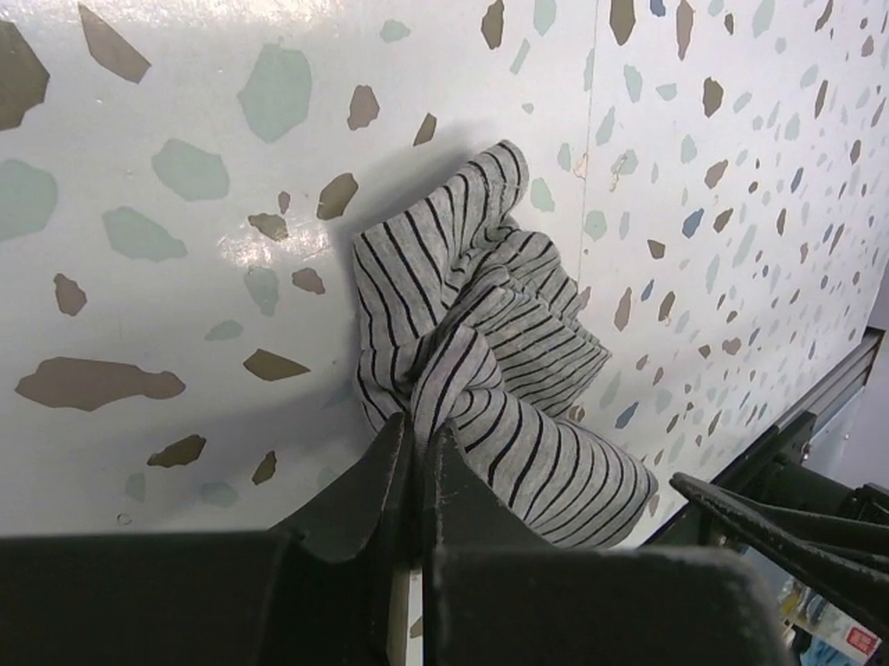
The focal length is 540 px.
- does the gripper's pointing line pass within 0.009 meters of the fabric at (474, 339)
Reply YES or NO.
- NO
- If the end effector travels 0.03 meters straight along where it's pointed, does it stop short of the fabric at (474, 339)? Reply YES or NO.
- NO
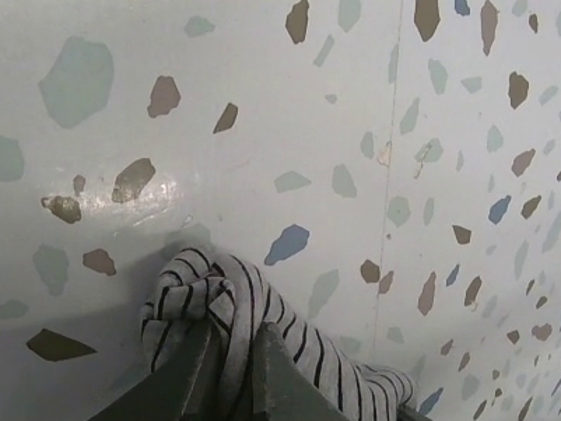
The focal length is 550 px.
- does the gripper's pointing line pass within 0.03 meters of the fabric at (206, 283)
Reply YES or NO.
- YES
- If the end effector travels 0.02 meters straight along where it's pointed, does it stop short of the fabric at (206, 283)? Reply YES or NO.
- NO
